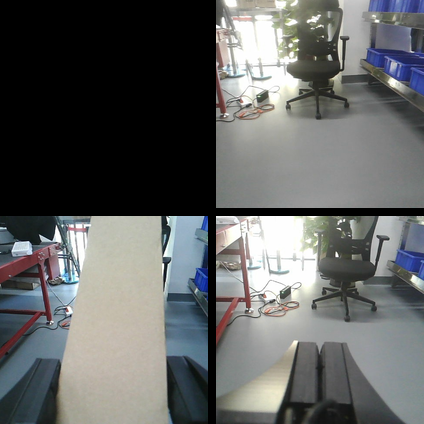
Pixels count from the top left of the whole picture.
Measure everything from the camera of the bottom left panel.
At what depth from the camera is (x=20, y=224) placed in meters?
2.138

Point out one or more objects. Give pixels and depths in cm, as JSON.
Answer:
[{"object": "tan cardboard box", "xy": [118, 324], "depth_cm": 9.8}]

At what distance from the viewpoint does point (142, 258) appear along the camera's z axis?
11.2cm

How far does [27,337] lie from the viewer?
7.017 ft

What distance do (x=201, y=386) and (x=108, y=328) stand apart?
4.4cm

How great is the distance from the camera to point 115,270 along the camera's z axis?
0.109 metres

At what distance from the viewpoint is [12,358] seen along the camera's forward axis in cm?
185.4

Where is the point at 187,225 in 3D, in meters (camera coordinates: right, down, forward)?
(0.923, -1.050, 2.325)

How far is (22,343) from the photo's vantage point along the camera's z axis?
2.051m

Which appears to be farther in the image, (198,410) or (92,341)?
(92,341)

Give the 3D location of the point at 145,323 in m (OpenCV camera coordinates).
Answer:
(0.019, 0.002, 0.098)

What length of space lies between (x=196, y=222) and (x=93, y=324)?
264.3 centimetres

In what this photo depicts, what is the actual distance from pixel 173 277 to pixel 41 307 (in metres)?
1.688

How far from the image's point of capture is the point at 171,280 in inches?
103.80

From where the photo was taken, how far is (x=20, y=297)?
3.064m

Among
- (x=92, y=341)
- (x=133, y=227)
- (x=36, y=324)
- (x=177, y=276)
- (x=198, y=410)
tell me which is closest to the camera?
(x=198, y=410)

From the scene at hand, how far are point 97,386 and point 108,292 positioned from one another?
44mm

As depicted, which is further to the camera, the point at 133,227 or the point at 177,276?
the point at 177,276
